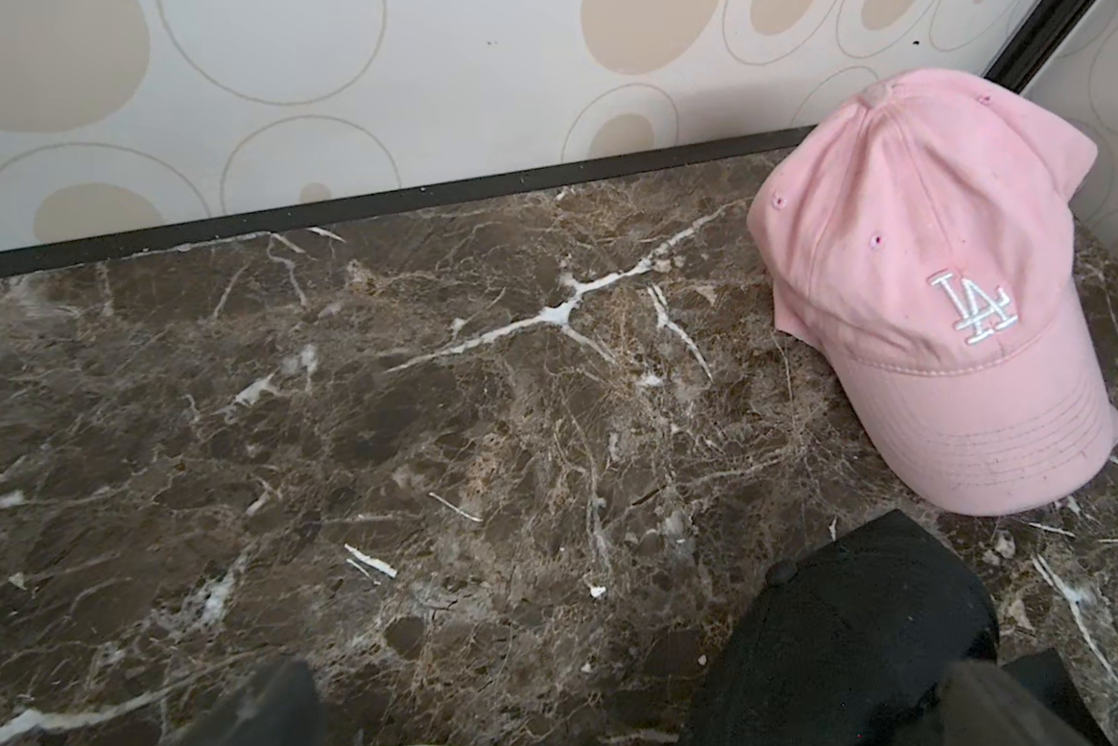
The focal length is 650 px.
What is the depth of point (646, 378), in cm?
37.8
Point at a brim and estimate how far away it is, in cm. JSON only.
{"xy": [994, 440], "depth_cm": 34.2}
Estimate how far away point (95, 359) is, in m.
0.307
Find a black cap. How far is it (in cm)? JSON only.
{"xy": [847, 639], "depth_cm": 24.8}
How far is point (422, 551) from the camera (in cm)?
29.7
